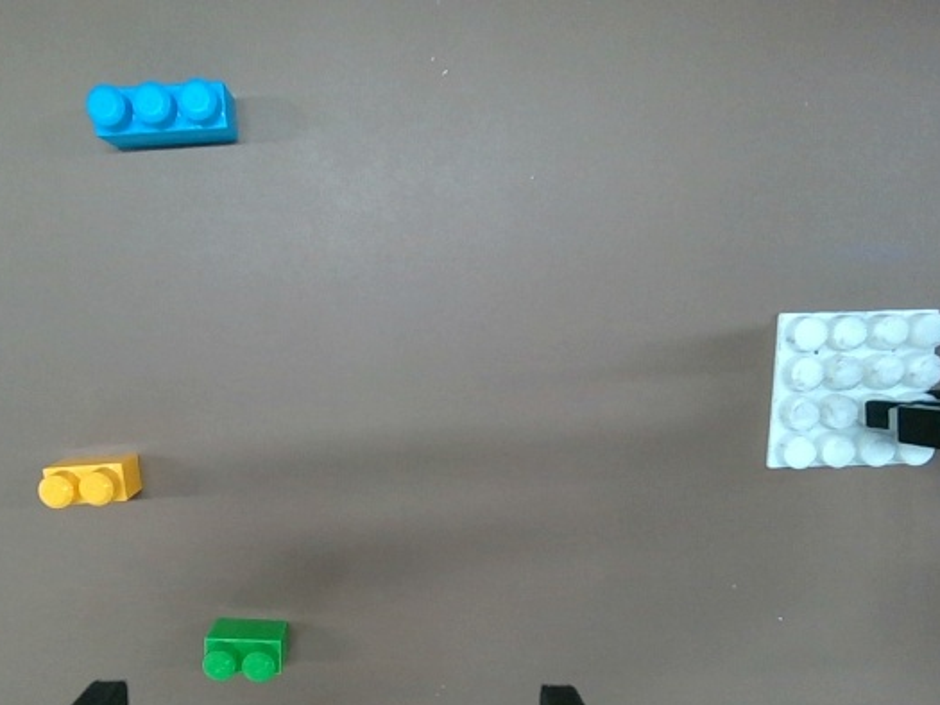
In order to be centred horizontally, the green two-stud brick at (251, 648) would have to be shifted to the right.
The answer for where the green two-stud brick at (251, 648) is vertically in the image relative to the block at (154, 115) is down.
To be horizontally centred in the photo, the block at (154, 115) would need to move right.
